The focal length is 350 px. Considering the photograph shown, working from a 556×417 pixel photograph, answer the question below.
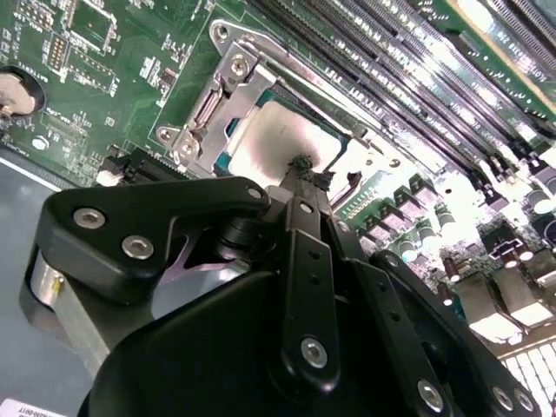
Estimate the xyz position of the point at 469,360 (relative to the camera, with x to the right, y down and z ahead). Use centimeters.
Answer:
(4.8, 3.8, 8.4)

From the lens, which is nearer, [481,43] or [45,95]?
[481,43]

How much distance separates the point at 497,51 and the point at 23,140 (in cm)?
22.1

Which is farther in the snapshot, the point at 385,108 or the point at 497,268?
the point at 497,268

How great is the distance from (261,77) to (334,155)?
0.153ft

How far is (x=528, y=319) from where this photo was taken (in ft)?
0.58

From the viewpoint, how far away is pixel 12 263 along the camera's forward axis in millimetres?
153

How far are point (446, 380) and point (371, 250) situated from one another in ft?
0.35

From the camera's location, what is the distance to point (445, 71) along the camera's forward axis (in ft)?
0.43

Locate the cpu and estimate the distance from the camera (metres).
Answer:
(271, 140), 0.152 metres

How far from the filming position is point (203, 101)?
0.483 ft

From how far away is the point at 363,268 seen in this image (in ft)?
0.33

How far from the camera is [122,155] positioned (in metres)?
0.18

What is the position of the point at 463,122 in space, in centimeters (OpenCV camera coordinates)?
(7.8, -3.5, 14.2)

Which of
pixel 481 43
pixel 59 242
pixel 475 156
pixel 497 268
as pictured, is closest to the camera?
pixel 59 242

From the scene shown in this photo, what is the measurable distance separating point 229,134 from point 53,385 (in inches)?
4.92

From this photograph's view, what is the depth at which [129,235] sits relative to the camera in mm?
75

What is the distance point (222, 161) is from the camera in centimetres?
16.3
